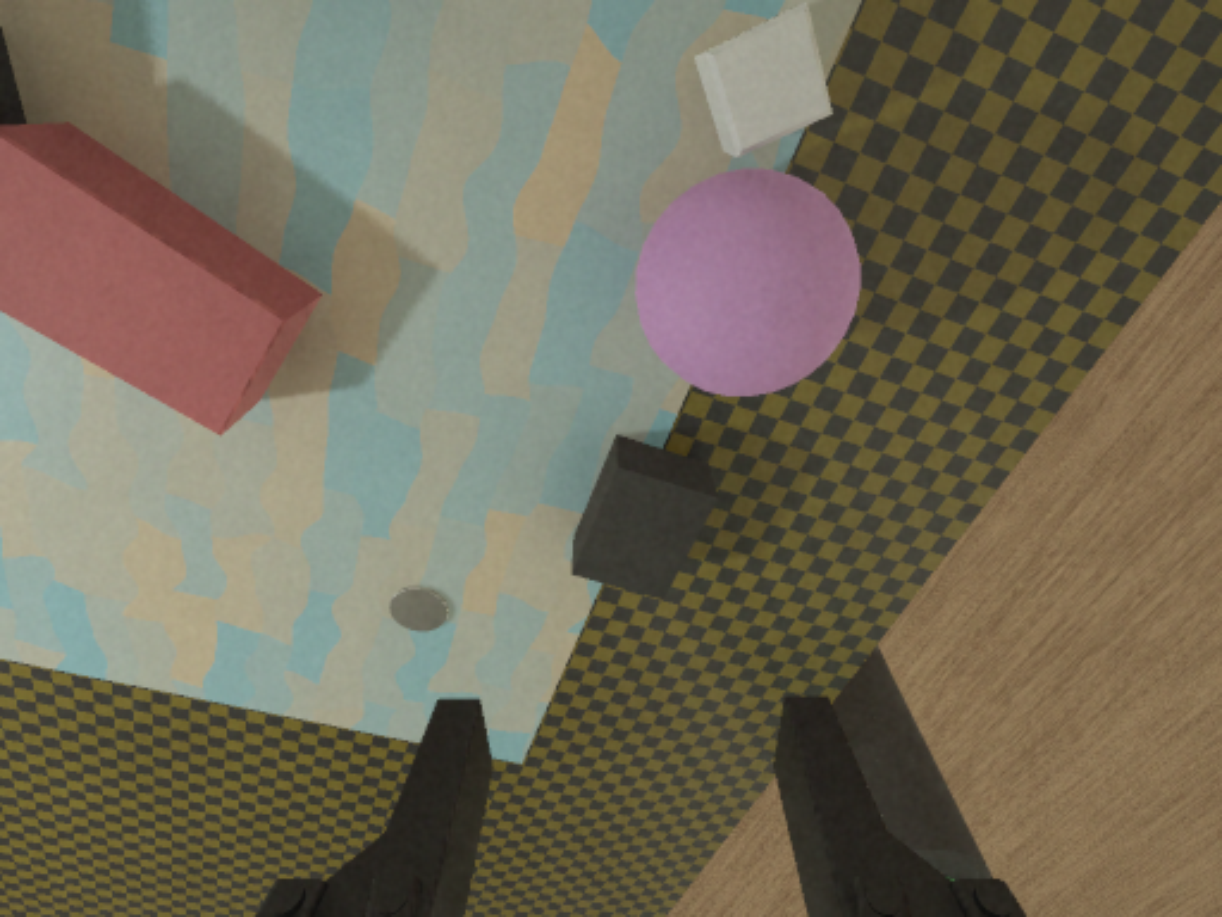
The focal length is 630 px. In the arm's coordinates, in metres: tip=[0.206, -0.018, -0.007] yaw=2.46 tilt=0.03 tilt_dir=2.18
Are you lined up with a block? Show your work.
Block: at (643, 517)
Going straight down, the gripper lands at: (620, 489)
Offset right in the picture: about 0.007 m
Offset up in the picture: about -0.011 m
Picture right, in the arm's axes = (cos(yaw), sin(yaw)) = (cos(2.46), sin(2.46)) = (-0.777, 0.630)
Picture up, in the arm's axes = (-sin(yaw), cos(yaw)) = (-0.630, -0.777)
Move = offset right * picture right + offset up * picture up = 0.007 * (-0.777, 0.630) + (-0.011) * (-0.630, -0.777) = (0.001, 0.013) m
New position = tip + move = (0.206, -0.018) + (0.001, 0.013) = (0.207, -0.005) m
Length of the move = sqrt(0.001^2 + 0.013^2) = 0.013 m
Lined up (within 0.02 m)? 0.013 < 0.02, so yes
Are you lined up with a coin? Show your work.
Coin: at (418, 607)
Going straight down, the gripper lands at: (620, 489)
Offset right in the picture: about -0.082 m
Offset up in the picture: about -0.067 m
Picture right, in the arm's axes = (cos(yaw), sin(yaw)) = (cos(2.46), sin(2.46)) = (-0.777, 0.630)
Picture up, in the arm's axes = (-sin(yaw), cos(yaw)) = (-0.630, -0.777)
Move = offset right * picture right + offset up * picture up = -0.082 * (-0.777, 0.630) + (-0.067) * (-0.630, -0.777) = (0.106, 0.000) m
New position = tip + move = (0.206, -0.018) + (0.106, 0.000) = (0.312, -0.018) m
Length of the move = sqrt(0.106^2 + 0.000^2) = 0.106 m
Lined up (within 0.02 m)? 0.106 >= 0.02, so no
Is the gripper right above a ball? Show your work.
Ball: at (748, 282)
Going straight down, the gripper lands at: (620, 489)
Offset right in the picture: about 0.029 m
Offset up in the picture: about 0.074 m
Picture right, in the arm's axes = (cos(yaw), sin(yaw)) = (cos(2.46), sin(2.46)) = (-0.777, 0.630)
Picture up, in the arm's axes = (-sin(yaw), cos(yaw)) = (-0.630, -0.777)
Move = offset right * picture right + offset up * picture up = 0.029 * (-0.777, 0.630) + 0.074 * (-0.630, -0.777) = (-0.069, -0.039) m
New position = tip + move = (0.206, -0.018) + (-0.069, -0.039) = (0.137, -0.057) m
Length of the move = sqrt((-0.069)^2 + (-0.039)^2) = 0.079 m
Lined up (within 0.02 m)? 0.079 >= 0.02, so no
